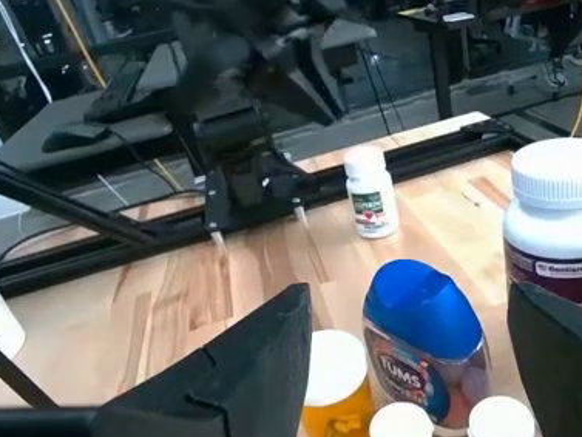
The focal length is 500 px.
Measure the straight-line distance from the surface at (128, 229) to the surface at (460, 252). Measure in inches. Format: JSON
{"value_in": 15.5}
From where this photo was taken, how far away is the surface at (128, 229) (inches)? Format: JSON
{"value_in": 25.0}
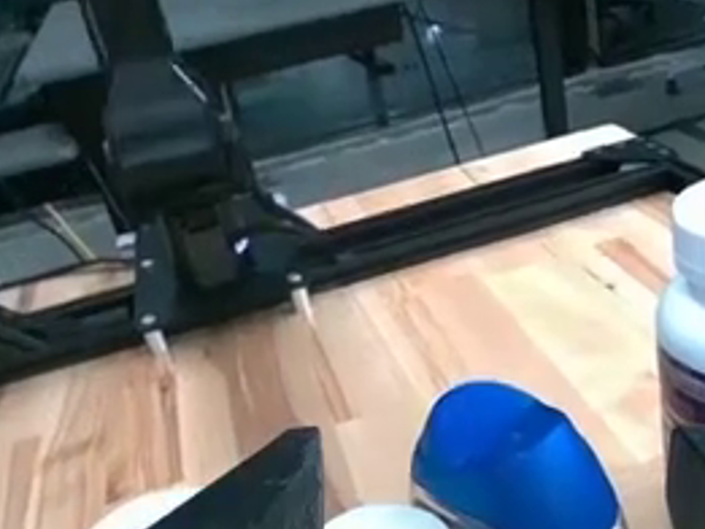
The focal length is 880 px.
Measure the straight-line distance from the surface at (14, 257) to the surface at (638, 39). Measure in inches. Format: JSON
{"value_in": 124.5}
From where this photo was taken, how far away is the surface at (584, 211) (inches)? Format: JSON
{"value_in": 26.5}
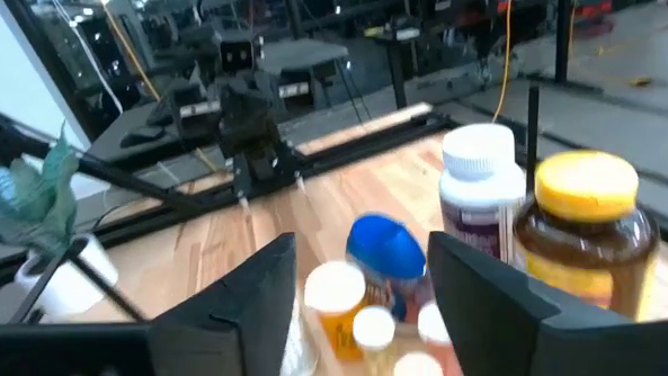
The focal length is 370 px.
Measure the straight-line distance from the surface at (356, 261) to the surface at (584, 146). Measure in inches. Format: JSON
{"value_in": 88.9}
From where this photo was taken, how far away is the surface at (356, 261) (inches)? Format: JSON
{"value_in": 10.7}
